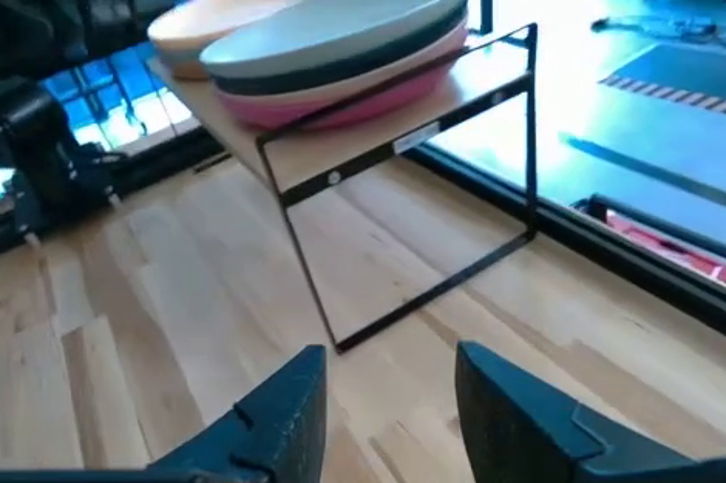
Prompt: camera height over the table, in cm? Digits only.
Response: 29.6

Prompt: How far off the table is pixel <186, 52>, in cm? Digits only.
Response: 17.7

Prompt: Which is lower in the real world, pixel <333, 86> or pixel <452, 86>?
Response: pixel <452, 86>

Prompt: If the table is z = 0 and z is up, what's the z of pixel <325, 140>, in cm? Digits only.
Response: 15.0

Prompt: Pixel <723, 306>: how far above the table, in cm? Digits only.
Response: 2.0

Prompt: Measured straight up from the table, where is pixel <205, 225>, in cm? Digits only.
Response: 0.0

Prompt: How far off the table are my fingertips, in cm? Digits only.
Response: 20.9

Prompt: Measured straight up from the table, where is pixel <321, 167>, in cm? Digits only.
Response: 14.7

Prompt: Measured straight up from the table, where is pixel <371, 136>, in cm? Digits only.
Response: 14.8

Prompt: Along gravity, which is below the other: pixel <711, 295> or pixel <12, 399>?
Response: pixel <12, 399>

